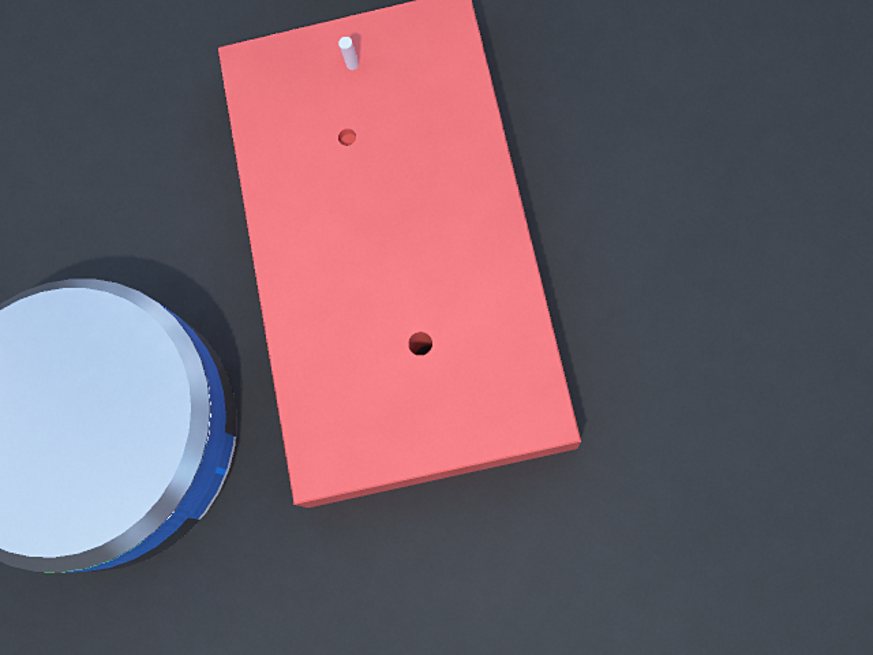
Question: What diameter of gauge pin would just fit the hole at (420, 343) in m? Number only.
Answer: 0.007

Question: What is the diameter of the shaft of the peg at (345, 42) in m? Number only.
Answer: 0.004

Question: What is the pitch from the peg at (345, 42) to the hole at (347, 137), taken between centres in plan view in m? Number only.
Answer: 0.025

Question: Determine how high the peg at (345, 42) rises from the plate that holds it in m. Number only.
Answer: 0.013

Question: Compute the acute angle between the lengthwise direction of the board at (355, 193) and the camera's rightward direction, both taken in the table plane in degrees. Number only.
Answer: 78

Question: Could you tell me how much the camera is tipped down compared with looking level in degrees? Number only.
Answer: 75

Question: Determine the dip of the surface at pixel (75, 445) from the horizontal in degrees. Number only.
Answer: 0

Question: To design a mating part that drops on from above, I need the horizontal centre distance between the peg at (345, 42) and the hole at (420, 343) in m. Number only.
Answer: 0.095

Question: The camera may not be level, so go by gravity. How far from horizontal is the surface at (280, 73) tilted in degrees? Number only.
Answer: 0

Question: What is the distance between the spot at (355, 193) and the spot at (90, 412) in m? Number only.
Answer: 0.102

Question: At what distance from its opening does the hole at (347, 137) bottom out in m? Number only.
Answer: 0.004

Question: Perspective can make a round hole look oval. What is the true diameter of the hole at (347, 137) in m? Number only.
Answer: 0.006

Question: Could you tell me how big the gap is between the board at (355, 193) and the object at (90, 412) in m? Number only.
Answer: 0.016

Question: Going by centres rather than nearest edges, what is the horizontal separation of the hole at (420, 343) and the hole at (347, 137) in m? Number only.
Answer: 0.071

